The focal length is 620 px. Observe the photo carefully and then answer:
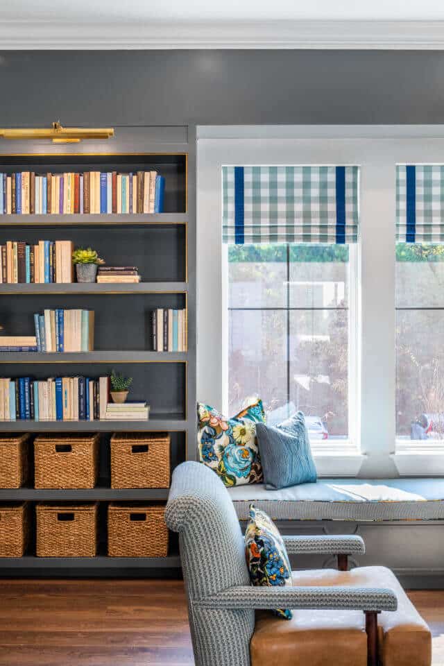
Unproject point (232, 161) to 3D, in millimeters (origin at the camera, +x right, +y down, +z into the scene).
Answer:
(63, -1073, 3898)

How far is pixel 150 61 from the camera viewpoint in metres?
3.51

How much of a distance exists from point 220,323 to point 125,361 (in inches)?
29.0

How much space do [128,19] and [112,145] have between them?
0.67 metres

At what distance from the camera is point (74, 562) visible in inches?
135

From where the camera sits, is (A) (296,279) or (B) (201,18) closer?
(B) (201,18)

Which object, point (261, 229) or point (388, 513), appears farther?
point (261, 229)

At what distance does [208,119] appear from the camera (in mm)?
3496

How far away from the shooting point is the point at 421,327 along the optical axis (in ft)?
13.1

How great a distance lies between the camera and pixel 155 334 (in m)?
3.52

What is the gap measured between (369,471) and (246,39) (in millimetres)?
2669

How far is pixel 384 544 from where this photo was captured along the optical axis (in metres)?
3.37

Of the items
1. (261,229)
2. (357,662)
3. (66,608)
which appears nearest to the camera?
(357,662)

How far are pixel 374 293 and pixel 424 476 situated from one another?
1.19 metres

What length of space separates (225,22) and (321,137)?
0.89 meters

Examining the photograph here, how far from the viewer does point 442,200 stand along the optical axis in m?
3.93

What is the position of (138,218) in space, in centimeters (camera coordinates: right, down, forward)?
(-46, -63, 343)

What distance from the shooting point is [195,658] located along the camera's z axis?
2.07m

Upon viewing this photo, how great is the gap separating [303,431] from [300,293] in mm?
889

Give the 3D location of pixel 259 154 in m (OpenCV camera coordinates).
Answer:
(0.23, -1.11, 3.89)

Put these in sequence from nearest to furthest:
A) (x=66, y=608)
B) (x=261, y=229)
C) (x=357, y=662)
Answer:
(x=357, y=662) → (x=66, y=608) → (x=261, y=229)

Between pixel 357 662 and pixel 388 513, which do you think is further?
pixel 388 513

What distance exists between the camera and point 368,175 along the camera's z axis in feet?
12.8
